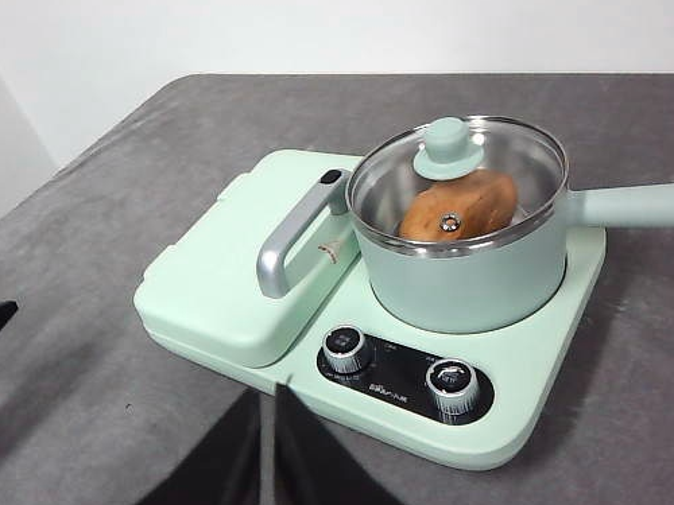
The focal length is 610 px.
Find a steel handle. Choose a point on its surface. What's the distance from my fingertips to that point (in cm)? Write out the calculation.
Where the fingertips would meet: at (269, 407), depth ~ 12.3 cm
Steel handle: at (326, 193), depth ~ 51.7 cm
Forward = object depth - fingertip depth = 51.7 - 12.3 = 39.4 cm
Right of the fingertips ~ 5.2 cm
Down from the fingertips ~ -8.8 cm
Straight-line distance = sqrt(forward**2 + right**2 + down**2) = sqrt(39.4**2 + 5.2**2 + (-8.8)**2) = 40.7 cm
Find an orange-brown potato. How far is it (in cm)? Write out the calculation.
Pixel: (483, 197)
Edges: (400, 222), (515, 193)
Size in pixels = sqrt((515 - 400)**2 + (222 - 193)**2) = 119 px
Real size ~ 8.3 cm
Depth = focal length * real size / size in pixels = 610 * 8.3 / 119 = 42.5 cm
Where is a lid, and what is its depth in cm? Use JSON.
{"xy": [446, 148], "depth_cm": 42.1}
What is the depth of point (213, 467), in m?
0.088
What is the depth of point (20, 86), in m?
1.565
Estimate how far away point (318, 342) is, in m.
0.489
